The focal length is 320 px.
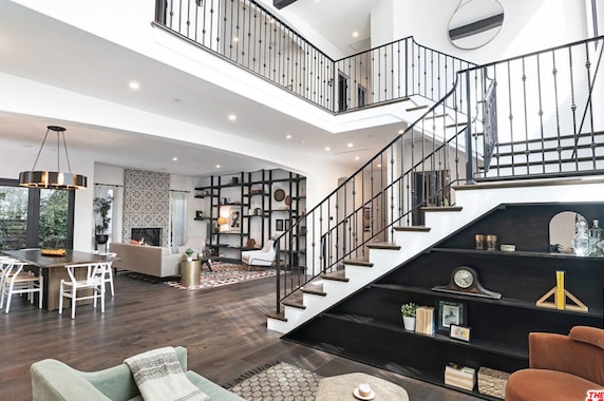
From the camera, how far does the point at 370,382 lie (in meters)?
1.98

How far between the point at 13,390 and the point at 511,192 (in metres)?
4.49

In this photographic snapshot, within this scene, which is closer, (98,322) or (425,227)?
(425,227)

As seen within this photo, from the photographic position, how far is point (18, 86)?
3.81 metres

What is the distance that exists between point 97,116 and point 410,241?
4.43m

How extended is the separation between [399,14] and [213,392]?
316 inches

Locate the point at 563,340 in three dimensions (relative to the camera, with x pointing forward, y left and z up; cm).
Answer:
(212, -171, -92)

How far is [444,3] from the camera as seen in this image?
6.85m

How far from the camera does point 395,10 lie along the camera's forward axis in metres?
7.24

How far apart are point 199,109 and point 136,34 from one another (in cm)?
164

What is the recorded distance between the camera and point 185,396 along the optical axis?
5.27 ft

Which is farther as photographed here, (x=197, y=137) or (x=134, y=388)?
(x=197, y=137)

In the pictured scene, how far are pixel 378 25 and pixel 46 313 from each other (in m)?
8.70

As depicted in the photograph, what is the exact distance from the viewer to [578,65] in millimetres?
5348

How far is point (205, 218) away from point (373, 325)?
1018 centimetres

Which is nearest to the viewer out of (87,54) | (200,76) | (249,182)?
(87,54)

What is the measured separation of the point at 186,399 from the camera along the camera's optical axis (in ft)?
5.20

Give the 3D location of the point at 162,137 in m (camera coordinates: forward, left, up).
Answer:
(5.22, 2.30, 1.03)

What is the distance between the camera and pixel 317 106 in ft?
19.2

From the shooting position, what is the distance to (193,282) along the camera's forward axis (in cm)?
683

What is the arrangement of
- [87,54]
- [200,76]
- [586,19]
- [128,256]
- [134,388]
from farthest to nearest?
[128,256] > [586,19] > [200,76] > [87,54] > [134,388]

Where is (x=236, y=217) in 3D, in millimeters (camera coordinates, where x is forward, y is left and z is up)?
(11396, 2369, -623)

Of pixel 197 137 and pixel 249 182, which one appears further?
pixel 249 182
